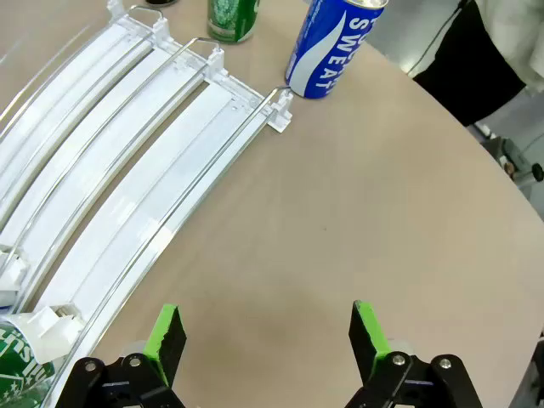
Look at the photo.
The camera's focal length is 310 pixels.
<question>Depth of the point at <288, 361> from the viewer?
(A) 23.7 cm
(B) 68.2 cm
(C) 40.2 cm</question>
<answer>(A) 23.7 cm</answer>
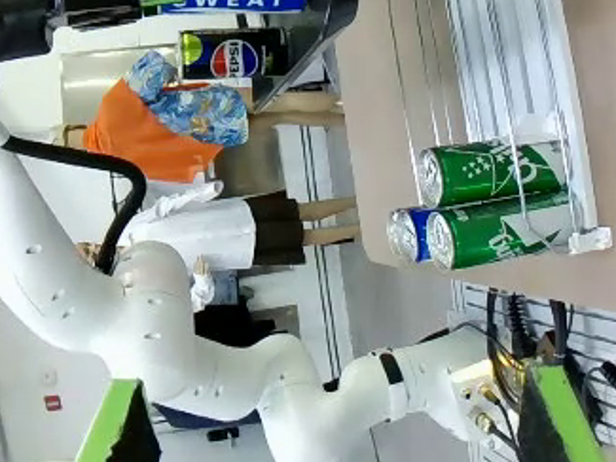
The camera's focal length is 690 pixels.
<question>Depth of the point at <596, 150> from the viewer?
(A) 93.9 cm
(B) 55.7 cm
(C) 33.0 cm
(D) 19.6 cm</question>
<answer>(B) 55.7 cm</answer>
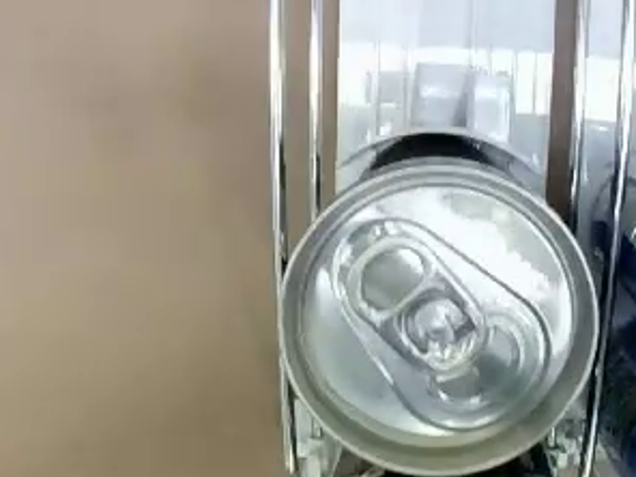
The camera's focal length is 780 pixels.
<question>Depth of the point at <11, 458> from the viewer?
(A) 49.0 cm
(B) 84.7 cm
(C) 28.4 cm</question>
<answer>(C) 28.4 cm</answer>
